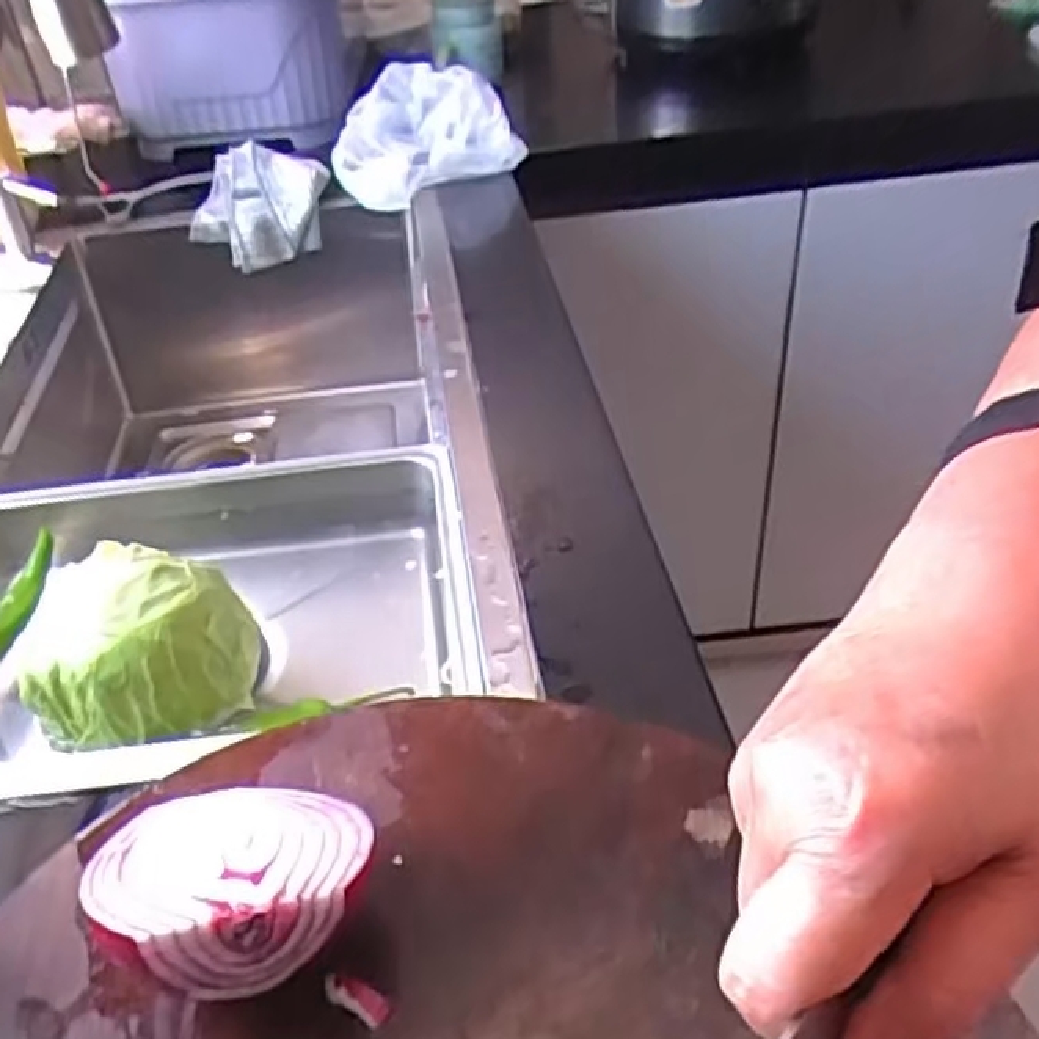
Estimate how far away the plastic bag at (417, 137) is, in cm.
112.9
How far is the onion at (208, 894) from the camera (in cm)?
34.5
